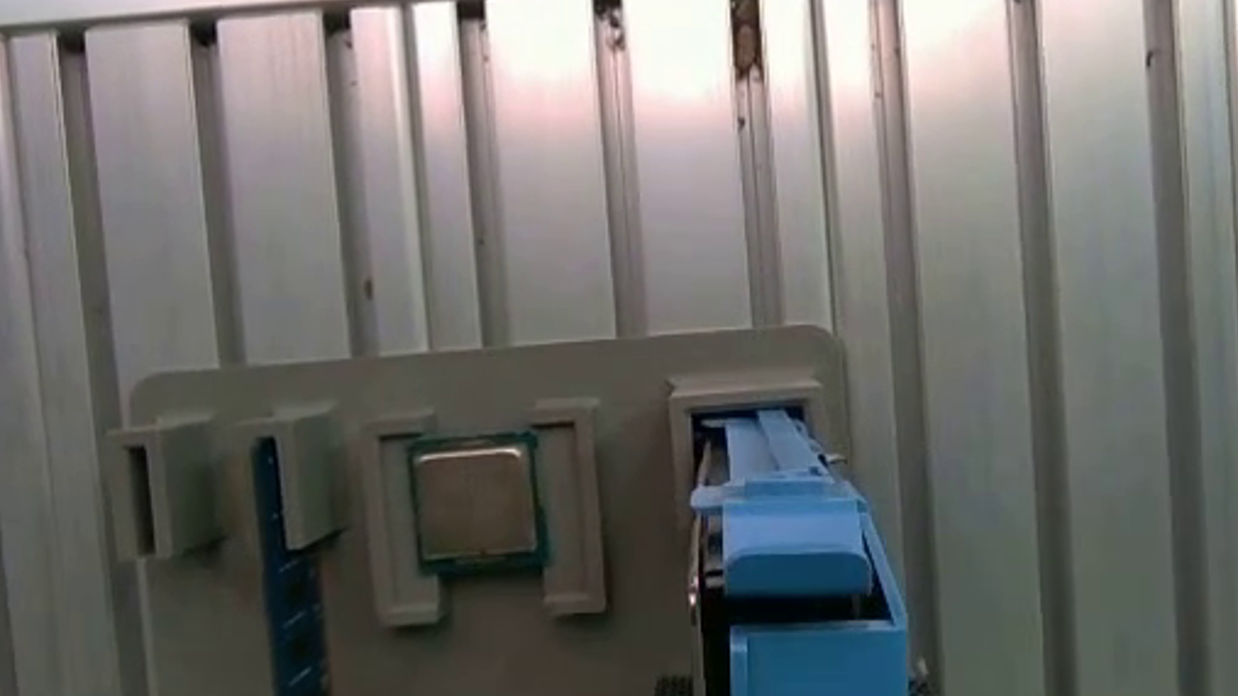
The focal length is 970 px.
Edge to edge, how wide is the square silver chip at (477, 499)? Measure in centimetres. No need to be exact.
Probably around 3 centimetres.
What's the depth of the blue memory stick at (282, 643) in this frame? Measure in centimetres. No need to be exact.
26 centimetres.
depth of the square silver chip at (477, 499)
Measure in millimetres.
The depth is 267 millimetres.
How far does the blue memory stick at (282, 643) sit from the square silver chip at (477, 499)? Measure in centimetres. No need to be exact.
About 6 centimetres.
